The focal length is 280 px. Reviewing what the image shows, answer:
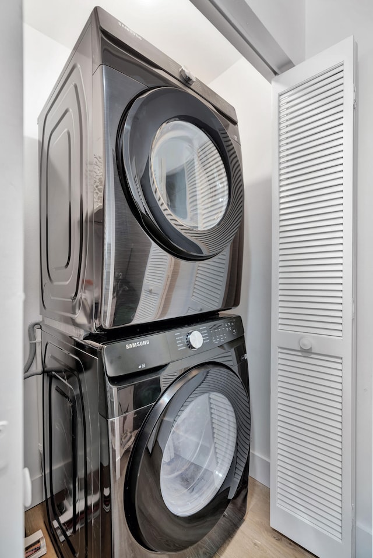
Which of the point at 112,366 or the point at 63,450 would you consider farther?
the point at 63,450

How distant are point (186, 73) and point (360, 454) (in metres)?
1.79

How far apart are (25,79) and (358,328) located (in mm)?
2097

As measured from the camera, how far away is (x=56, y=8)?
133cm

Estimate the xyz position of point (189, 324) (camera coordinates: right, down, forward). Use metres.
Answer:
(0.01, 0.18, 1.13)

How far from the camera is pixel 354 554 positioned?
115cm

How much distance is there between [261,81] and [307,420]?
6.24 ft

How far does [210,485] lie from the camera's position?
118cm

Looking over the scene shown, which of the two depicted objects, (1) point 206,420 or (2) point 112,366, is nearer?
(2) point 112,366

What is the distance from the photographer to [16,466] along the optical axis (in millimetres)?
362

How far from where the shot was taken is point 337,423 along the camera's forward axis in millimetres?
1177

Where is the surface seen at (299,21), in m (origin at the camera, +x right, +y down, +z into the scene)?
(0.56, -1.27, 1.38)

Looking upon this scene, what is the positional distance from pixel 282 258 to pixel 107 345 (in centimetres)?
91

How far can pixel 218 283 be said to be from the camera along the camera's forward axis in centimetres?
124

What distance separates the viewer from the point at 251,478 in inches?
69.3

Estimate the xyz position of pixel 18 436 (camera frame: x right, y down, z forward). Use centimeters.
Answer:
(-22, 20, 36)

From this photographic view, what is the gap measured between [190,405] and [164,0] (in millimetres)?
1789

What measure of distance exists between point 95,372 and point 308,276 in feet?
3.19

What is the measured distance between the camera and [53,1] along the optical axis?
4.22ft

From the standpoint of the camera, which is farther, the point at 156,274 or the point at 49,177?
the point at 49,177

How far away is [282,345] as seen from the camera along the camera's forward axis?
4.44 feet
